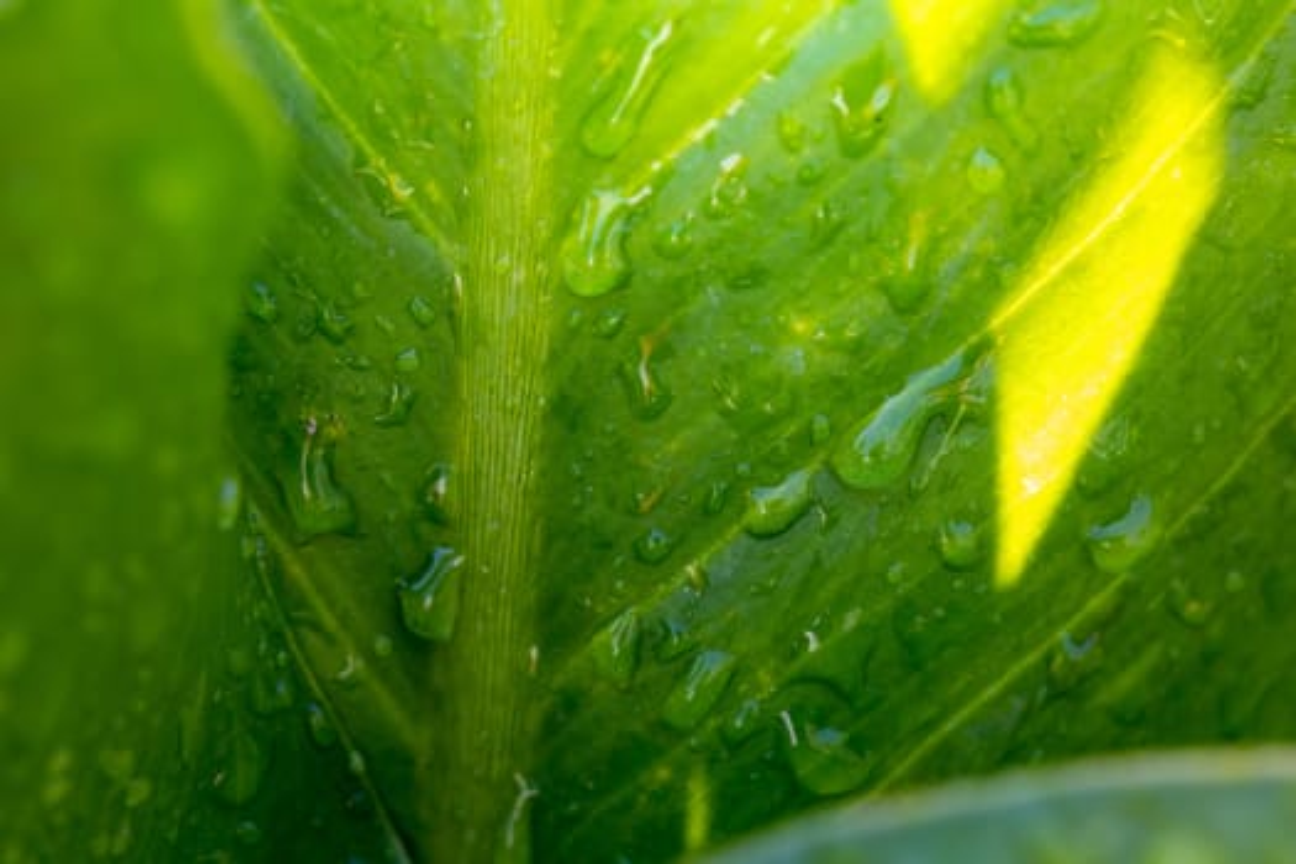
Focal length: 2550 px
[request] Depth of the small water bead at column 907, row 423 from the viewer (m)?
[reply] Its depth is about 0.137 meters.
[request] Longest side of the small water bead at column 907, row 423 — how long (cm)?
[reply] 1.0 centimeters end to end.
